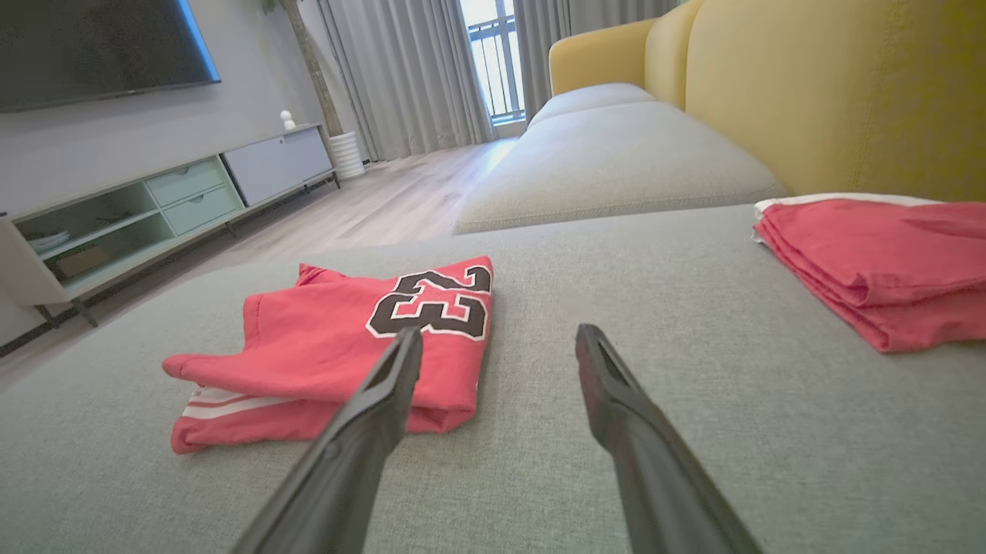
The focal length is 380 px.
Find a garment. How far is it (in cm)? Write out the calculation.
Pixel: (339, 347)
Endpoints: (162, 365), (488, 338)
Span in the image = √((488 - 162)² + (365 - 338)²) = 327 px
Real span ≈ 21.5 cm
Distance = focal length × real span / span in the image = 380 × 21.5 / 327 = 25.0 cm
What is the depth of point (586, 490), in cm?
17.1
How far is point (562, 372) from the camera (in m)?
0.227
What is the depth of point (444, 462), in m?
0.196
